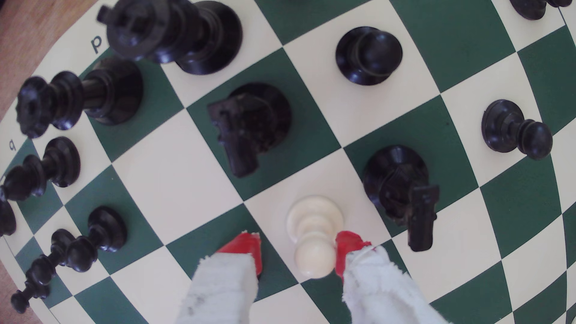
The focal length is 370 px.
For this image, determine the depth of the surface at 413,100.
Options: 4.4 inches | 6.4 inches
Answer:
4.4 inches
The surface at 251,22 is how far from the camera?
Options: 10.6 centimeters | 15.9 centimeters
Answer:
10.6 centimeters
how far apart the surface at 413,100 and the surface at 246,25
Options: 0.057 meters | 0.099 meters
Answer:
0.057 meters
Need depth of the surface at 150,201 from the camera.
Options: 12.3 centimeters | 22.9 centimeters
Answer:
12.3 centimeters
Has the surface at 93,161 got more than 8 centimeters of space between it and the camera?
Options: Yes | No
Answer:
Yes
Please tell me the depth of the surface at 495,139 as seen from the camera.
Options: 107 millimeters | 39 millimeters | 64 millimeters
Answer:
107 millimeters
